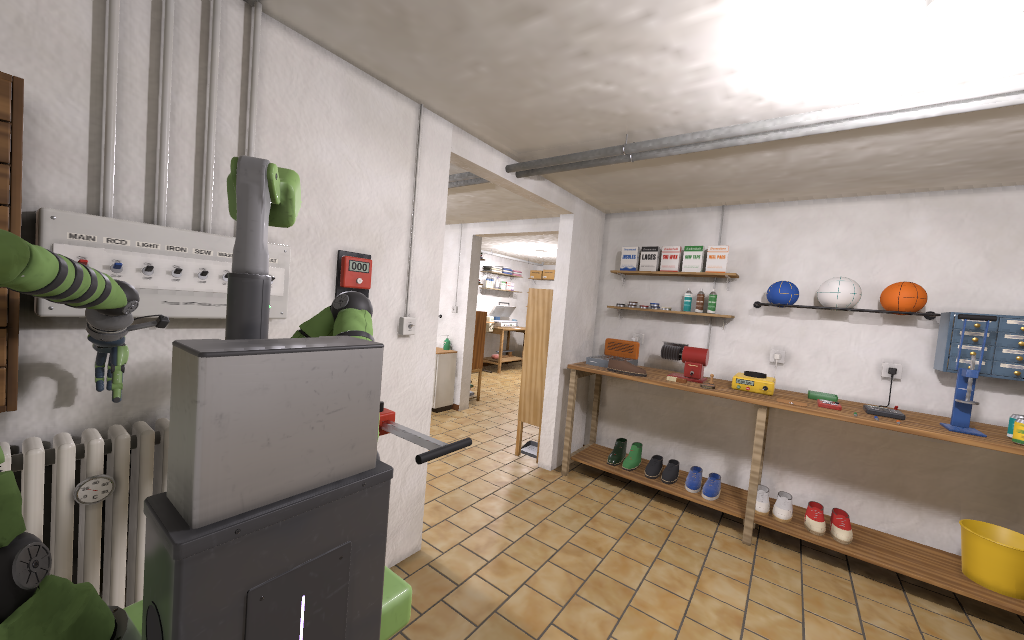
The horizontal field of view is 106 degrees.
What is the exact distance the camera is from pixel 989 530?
1.955 metres

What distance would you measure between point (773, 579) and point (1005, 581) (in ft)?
3.166

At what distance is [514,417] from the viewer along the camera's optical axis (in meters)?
4.331

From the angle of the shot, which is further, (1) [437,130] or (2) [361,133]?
(1) [437,130]

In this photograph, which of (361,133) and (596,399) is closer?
(361,133)

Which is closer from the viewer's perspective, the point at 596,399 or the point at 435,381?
the point at 596,399

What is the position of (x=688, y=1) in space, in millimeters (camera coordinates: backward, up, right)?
(-1019, 842, 467)

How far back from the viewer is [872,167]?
195.5cm

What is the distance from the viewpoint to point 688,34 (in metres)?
1.139

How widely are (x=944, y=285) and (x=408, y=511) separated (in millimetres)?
3169

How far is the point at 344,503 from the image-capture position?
0.492 meters

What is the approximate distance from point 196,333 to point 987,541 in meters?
3.390

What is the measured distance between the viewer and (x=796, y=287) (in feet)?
8.020

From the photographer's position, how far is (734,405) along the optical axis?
2.779 meters

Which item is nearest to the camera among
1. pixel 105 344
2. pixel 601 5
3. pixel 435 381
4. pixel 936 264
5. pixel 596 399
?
pixel 105 344

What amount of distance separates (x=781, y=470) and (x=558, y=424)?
1535mm

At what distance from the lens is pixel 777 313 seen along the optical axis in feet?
8.639

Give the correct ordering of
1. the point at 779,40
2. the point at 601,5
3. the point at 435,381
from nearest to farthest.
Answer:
1. the point at 601,5
2. the point at 779,40
3. the point at 435,381

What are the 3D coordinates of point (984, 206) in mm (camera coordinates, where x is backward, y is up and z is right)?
(-2091, 616, 2565)

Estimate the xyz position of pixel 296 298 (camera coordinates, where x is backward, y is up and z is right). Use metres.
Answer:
(-1.360, 0.076, -0.761)

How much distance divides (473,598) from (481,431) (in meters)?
2.121

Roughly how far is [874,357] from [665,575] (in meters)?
1.828

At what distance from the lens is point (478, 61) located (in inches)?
53.31
